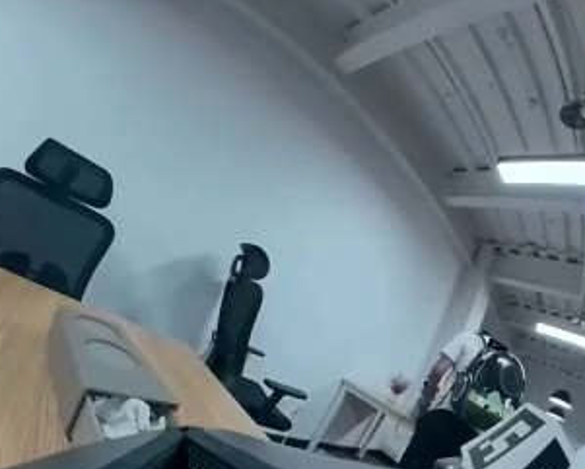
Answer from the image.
Tell me the distance from the viewpoint to the surface at column 337, row 353.

2.42 metres

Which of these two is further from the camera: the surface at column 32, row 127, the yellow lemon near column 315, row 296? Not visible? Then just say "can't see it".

can't see it

farther from camera: the surface at column 418, row 199 or the box near column 103, row 362? Not visible? Then just say "can't see it".

the surface at column 418, row 199

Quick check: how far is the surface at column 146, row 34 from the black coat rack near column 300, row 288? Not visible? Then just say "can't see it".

can't see it

